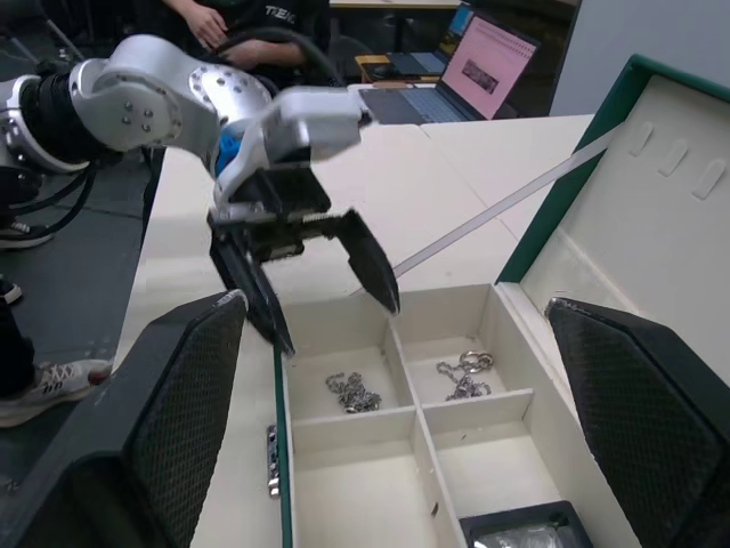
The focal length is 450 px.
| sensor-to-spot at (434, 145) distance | 66.6 centimetres. |
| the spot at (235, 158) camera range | 25.5 centimetres. |
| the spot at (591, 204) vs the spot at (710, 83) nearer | The spot at (710, 83). |
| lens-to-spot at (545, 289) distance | 31.5 centimetres. |
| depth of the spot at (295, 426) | 26.1 centimetres. |
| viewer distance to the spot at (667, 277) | 23.3 centimetres. |
